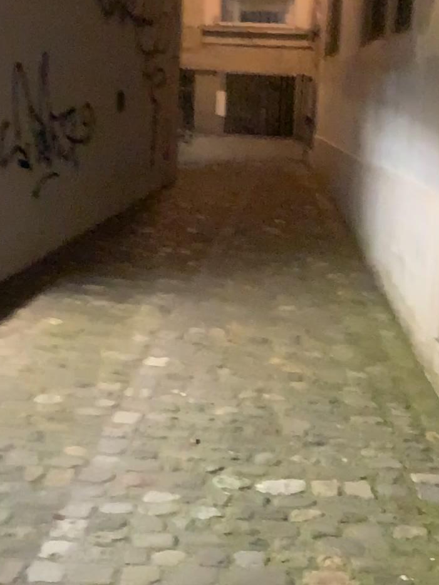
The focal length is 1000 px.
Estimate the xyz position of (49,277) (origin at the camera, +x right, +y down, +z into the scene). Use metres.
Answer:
(-0.79, -0.07, 4.66)

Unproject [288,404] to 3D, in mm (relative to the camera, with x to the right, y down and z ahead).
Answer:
(225, 363, 3233)

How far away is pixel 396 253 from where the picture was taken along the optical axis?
4248mm

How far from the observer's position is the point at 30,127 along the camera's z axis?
4.74m

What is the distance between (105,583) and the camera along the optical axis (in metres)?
2.23

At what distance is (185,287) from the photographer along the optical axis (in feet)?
14.9

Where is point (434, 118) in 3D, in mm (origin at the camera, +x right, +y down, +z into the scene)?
(787, -639, 3647)

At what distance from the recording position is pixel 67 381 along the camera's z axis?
337 cm

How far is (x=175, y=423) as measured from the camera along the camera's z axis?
121 inches

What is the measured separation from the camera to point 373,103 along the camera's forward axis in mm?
4978

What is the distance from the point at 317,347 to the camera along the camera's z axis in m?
3.78

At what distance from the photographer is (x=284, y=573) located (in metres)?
2.28
